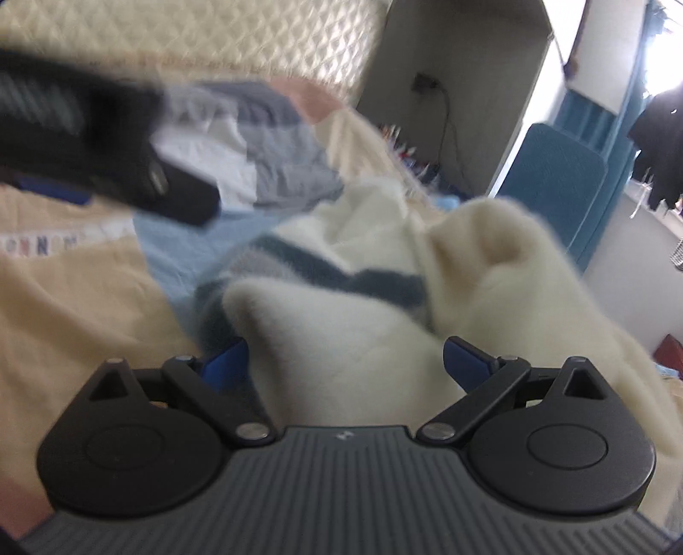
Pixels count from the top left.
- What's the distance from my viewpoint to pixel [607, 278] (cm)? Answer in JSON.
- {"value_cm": 152.5}
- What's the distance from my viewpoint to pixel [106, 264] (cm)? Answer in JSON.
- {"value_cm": 23.0}
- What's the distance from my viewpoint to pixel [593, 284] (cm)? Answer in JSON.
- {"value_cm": 159.3}
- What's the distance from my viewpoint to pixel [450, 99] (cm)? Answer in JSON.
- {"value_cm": 116.6}
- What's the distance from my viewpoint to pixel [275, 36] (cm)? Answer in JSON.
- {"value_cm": 67.0}
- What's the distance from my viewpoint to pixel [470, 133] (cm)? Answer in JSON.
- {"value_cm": 116.1}
